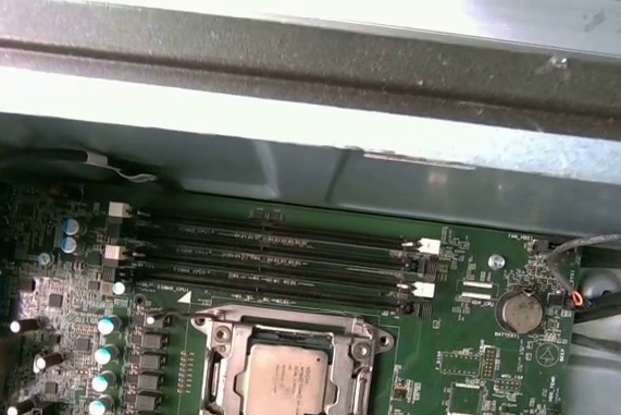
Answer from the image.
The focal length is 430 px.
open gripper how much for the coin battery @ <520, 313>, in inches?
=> about 0.9 inches
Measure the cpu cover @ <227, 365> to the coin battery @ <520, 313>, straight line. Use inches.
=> about 5.8 inches
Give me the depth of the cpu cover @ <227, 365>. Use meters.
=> about 0.211 meters
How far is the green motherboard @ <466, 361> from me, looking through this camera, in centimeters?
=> about 21.9 centimeters
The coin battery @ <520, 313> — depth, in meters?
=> about 0.213 meters
